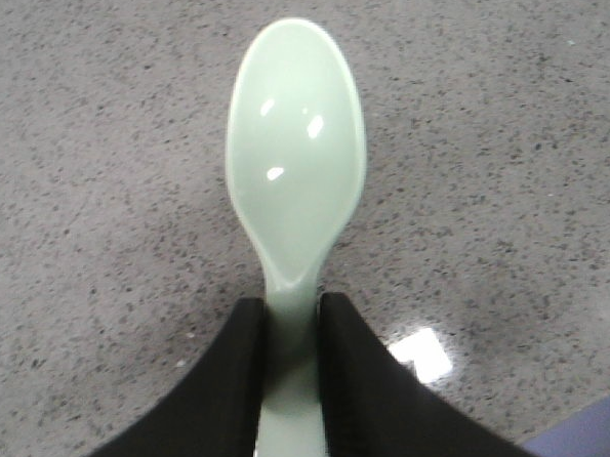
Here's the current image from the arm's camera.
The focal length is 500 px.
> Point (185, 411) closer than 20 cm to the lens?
yes
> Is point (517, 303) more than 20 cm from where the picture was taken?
yes
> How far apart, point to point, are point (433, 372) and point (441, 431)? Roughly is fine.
18 cm
